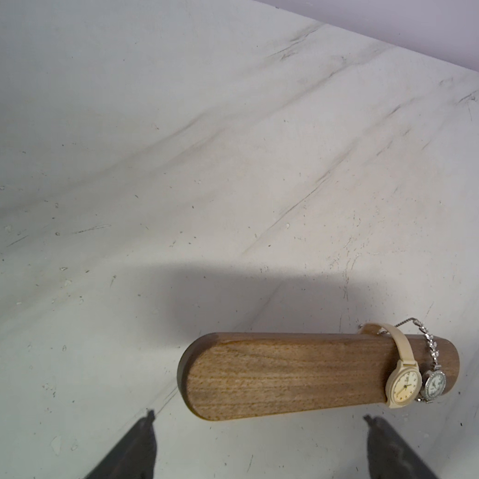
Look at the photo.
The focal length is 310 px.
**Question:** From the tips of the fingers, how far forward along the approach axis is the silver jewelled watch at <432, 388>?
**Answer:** ~0.129 m.

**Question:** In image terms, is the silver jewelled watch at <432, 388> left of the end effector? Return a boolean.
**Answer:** False

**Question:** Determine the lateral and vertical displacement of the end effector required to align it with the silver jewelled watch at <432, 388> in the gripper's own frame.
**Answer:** Right: 0.143 m, down: 0.126 m.

